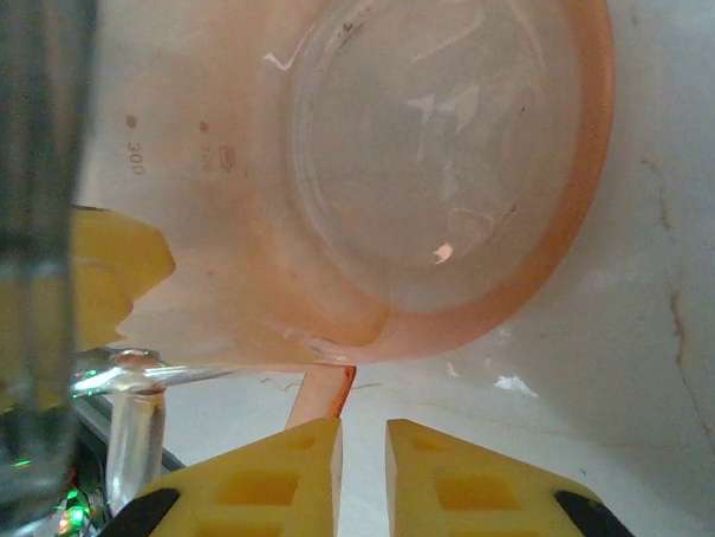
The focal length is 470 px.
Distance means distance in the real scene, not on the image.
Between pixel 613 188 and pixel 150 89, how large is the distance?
0.199 metres

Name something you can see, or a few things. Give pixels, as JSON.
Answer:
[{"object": "handle", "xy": [322, 396]}]

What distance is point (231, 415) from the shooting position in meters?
0.201

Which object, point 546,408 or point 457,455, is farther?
point 546,408

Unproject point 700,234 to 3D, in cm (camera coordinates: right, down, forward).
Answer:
(5.7, -0.6, 7.7)

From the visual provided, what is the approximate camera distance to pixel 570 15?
0.283 feet

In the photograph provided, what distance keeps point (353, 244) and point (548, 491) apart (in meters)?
0.087

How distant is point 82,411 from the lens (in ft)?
1.217

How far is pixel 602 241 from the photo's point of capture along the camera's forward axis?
0.288 feet

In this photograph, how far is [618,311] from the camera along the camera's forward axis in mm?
87

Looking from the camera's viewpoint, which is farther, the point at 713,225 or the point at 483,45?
the point at 483,45

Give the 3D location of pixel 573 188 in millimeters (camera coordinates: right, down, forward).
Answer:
(42, -16, 90)

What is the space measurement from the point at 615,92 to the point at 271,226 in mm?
113

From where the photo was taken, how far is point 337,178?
136mm

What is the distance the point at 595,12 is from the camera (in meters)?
0.083

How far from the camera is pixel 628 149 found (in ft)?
0.271

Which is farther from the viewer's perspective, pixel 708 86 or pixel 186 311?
pixel 186 311

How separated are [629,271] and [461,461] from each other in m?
0.047
